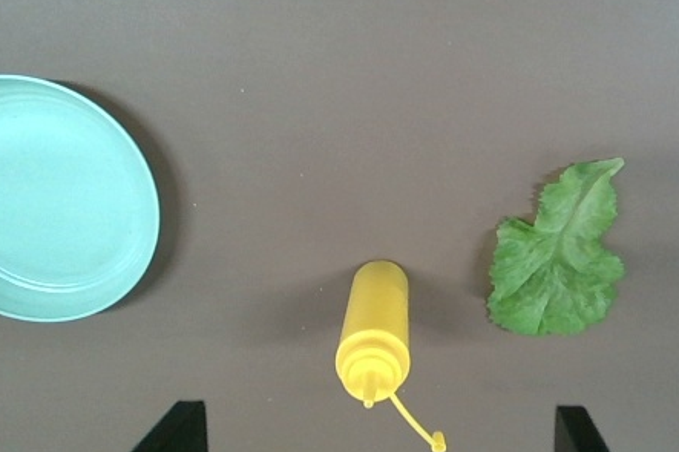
Question: If this photo were rotated 180 degrees, which side would the leaf be on, right or left?
Answer: left

Question: A box must be placed so both the leaf and the yellow squeeze bottle at (x=371, y=354) are to its right in the image. Which one should it sit just beside, the leaf or the yellow squeeze bottle at (x=371, y=354)?
Answer: the yellow squeeze bottle

